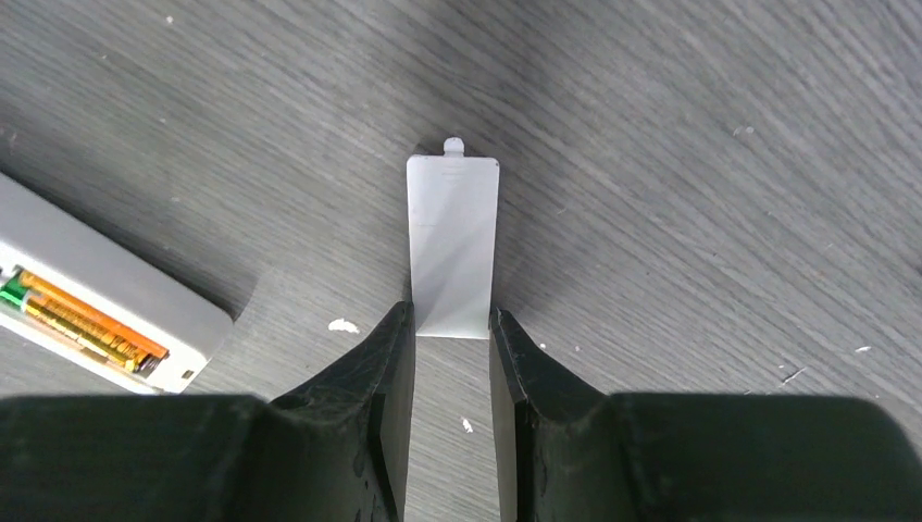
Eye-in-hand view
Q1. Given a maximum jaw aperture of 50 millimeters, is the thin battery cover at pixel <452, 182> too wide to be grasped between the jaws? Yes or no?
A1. no

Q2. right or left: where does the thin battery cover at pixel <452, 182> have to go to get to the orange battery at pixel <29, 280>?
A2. left

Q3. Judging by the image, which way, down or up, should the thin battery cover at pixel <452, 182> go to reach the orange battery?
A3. down

